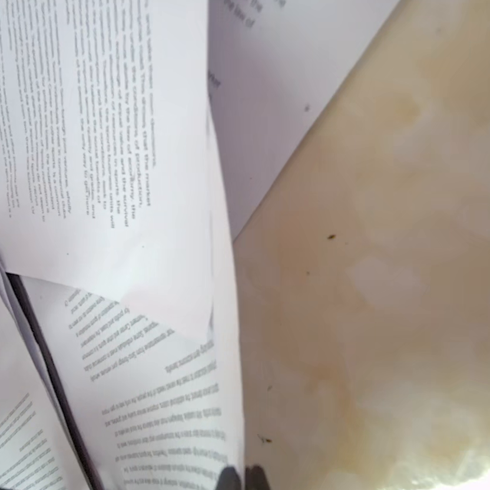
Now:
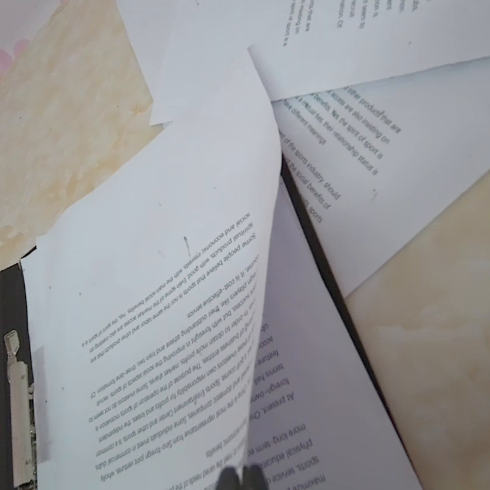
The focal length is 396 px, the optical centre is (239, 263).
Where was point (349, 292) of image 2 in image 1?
[80, 447]
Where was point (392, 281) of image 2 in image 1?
[97, 446]
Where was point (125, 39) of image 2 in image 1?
out of view
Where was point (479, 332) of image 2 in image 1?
out of view
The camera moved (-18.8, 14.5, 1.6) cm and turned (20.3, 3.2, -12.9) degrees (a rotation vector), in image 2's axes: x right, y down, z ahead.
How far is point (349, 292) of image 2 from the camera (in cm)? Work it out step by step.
In image 1: (80, 447)
Lens distortion: small, but non-square pixels can throw off triangulation
Estimated depth ≈ 17.3 cm
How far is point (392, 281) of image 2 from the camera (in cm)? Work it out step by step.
In image 1: (97, 446)
Lens distortion: small, but non-square pixels can throw off triangulation
Estimated depth ≈ 16.5 cm
